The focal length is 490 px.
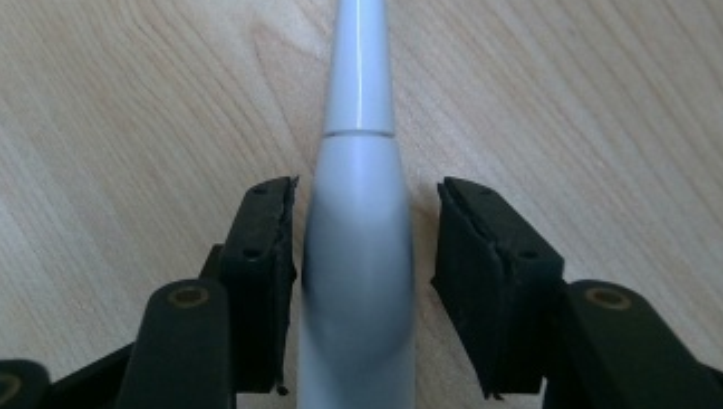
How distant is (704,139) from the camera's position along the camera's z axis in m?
0.12

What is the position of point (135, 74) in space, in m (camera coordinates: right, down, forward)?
(-0.057, -0.032, 0.116)

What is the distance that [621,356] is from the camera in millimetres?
60

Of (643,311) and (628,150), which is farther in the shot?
(628,150)

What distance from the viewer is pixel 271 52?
0.12 meters

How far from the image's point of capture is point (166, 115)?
0.12 m

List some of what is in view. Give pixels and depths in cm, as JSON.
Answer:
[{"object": "white toothbrush", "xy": [358, 141], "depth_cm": 8.6}]

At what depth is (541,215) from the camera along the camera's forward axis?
119 millimetres

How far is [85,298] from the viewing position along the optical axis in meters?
0.12

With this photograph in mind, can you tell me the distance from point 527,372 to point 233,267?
0.05 m

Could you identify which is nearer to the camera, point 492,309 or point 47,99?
point 492,309

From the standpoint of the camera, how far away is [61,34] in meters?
0.12

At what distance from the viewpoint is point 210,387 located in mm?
53

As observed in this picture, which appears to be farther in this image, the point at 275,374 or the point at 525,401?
the point at 525,401

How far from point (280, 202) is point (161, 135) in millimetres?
49

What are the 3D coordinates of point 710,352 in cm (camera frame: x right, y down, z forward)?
(8.2, 3.4, 12.1)

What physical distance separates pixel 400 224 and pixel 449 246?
1.1cm

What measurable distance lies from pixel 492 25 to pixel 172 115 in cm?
8.1
